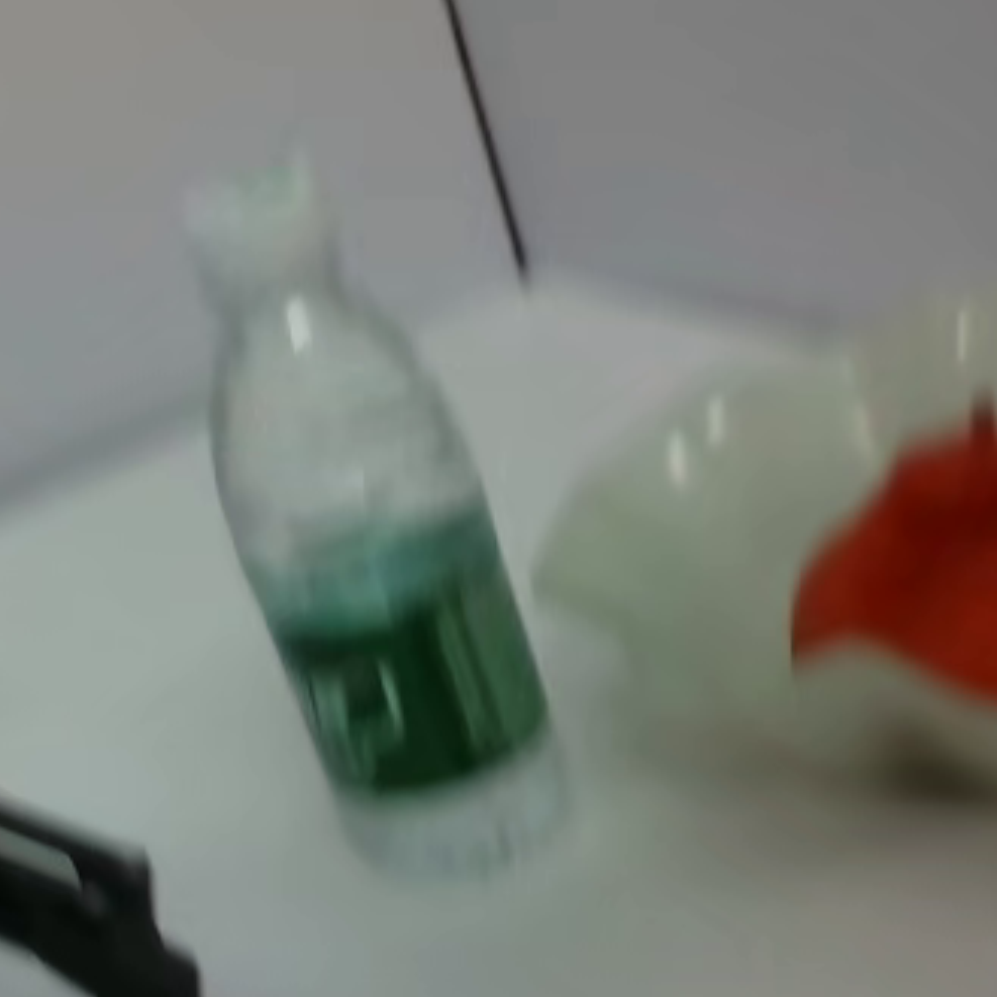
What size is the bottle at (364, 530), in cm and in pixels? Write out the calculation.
Physical size ~ 17.2 cm
Edge pixels: (247, 179), (478, 872)
Apparent size = sqrt((478 - 247)**2 + (872 - 179)**2) = 730 px
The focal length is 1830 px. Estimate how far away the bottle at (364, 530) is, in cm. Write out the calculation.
Distance = focal length * physical size / apparent size = 1830 * 17.2 / 730 = 43.1 cm
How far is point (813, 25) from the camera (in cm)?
60.8
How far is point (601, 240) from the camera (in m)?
0.795
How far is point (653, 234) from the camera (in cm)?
75.5
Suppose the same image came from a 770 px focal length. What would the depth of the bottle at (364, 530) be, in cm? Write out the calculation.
Distance = focal length * physical size / apparent size = 770 * 17.2 / 730 = 18.1 cm
